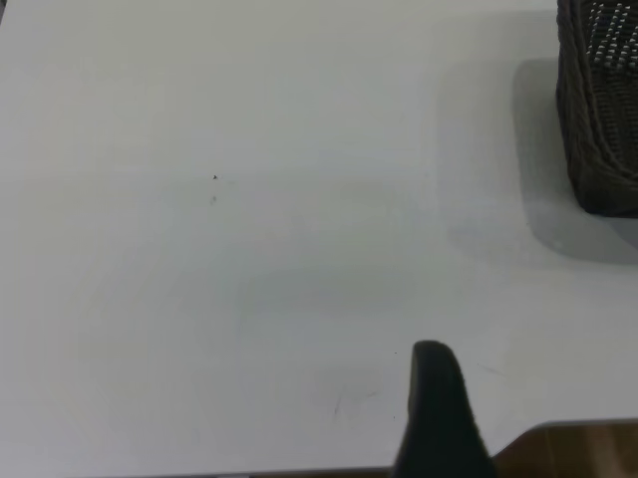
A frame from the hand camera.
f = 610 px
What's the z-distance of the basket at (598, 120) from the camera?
40.7 centimeters.

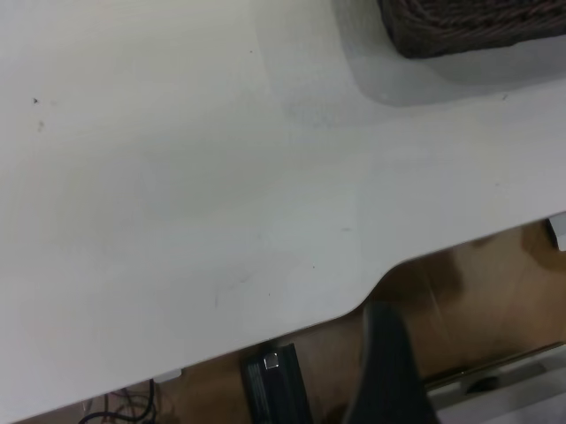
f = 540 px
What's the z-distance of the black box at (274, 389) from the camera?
112.2 centimeters.

